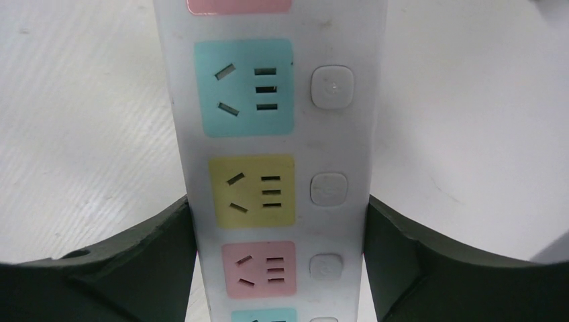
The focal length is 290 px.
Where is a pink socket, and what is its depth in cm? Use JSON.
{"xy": [260, 263], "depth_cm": 12.8}
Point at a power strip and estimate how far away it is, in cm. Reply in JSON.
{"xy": [273, 60], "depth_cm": 9.9}
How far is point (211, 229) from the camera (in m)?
0.121
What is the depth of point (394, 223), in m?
0.099
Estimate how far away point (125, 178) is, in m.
0.183
